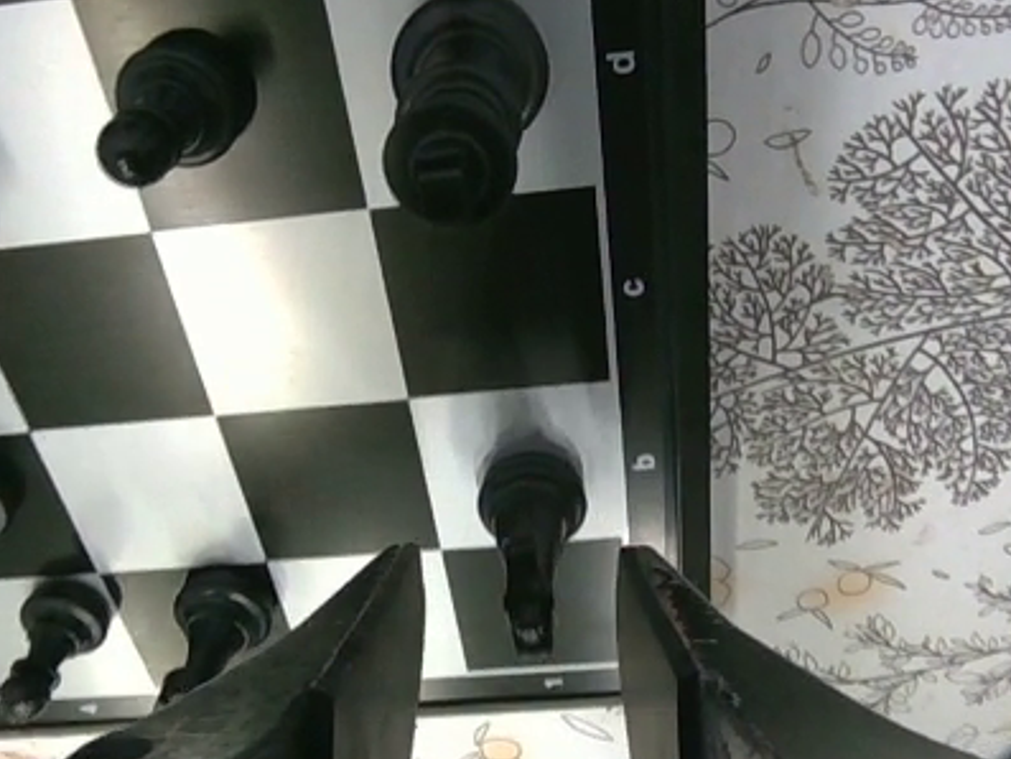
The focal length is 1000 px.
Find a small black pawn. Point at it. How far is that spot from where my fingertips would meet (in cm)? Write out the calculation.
Where the fingertips would meet: at (512, 576), depth ≈ 14.9 cm
Small black pawn: at (70, 612), depth ≈ 17.9 cm
Forward = object depth - fingertip depth = 17.9 - 14.9 = 3.0 cm
Right of the fingertips ≈ -8.0 cm
Down from the fingertips ≈ 1.1 cm
Total distance = √(forward² + right² + down²) = √(3.0² + (-8.0)² + 1.1²) = 8.6 cm
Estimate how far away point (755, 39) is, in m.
0.141
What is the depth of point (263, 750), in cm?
7.6
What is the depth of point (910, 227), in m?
0.157
